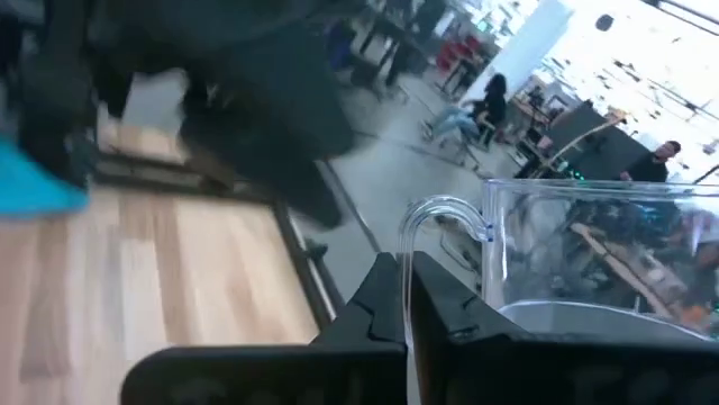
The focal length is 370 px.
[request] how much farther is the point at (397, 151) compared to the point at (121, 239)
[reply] 3713 mm.
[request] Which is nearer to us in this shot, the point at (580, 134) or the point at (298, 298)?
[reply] The point at (298, 298).
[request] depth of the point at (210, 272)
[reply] 549 mm.
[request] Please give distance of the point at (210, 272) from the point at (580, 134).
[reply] 4026 mm.
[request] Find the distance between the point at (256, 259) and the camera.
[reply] 620 mm.
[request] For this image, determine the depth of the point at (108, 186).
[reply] 554 mm.
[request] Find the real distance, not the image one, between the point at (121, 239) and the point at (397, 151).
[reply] 3846 mm.
